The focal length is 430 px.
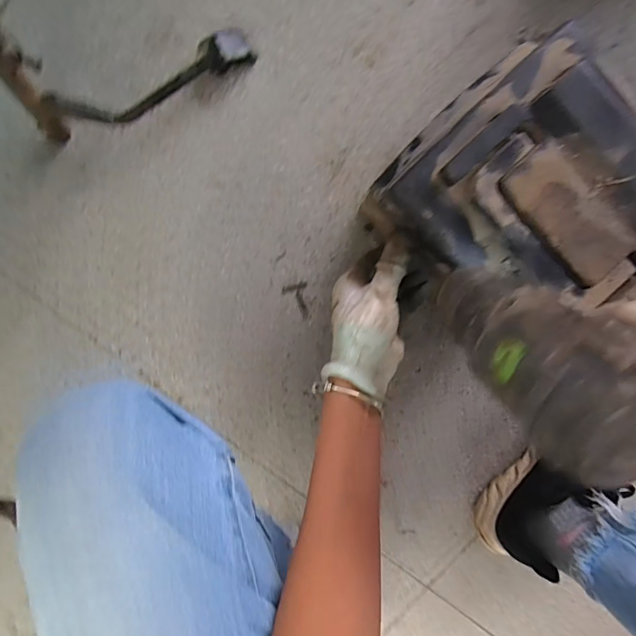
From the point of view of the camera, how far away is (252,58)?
427mm

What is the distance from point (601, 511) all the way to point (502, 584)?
8.48 inches

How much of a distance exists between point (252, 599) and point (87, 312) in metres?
0.328

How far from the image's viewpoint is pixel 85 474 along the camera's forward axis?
24.1 cm

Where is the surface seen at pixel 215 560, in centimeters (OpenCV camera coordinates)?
(-6.2, 14.7, 26.0)

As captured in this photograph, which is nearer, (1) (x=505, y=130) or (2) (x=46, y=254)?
(1) (x=505, y=130)

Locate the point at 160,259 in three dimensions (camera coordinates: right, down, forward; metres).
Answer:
(-0.165, -0.061, 0.451)

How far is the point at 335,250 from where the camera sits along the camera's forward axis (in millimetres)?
462

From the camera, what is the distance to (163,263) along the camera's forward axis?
45.2cm

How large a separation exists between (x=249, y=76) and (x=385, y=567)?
1.882 feet

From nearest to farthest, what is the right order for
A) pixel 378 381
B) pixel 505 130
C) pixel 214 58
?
pixel 505 130
pixel 378 381
pixel 214 58

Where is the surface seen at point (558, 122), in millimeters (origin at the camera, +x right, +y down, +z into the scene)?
(149, -121, 266)

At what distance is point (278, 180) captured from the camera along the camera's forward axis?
0.447 metres

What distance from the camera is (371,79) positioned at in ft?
1.426

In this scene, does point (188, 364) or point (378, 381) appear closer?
point (378, 381)

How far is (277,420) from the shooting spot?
0.488 meters

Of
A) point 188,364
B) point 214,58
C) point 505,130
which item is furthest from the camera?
point 188,364

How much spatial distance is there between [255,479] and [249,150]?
36.2cm

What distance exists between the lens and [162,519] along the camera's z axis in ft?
0.823

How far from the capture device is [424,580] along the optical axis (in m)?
0.520

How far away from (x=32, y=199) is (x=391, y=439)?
457mm

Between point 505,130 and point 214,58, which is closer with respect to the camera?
point 505,130

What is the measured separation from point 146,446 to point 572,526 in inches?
15.02
